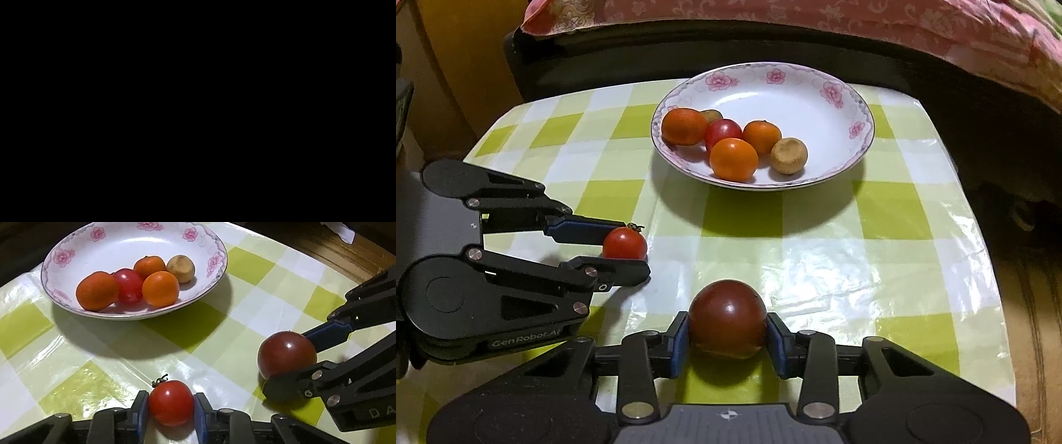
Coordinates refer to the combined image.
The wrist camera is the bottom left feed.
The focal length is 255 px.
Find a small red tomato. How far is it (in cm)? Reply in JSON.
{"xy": [171, 402], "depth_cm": 14.4}
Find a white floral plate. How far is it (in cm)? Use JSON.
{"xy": [87, 245], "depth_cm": 27.7}
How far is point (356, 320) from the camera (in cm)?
14.1
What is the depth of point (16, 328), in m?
0.215
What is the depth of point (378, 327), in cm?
21.2
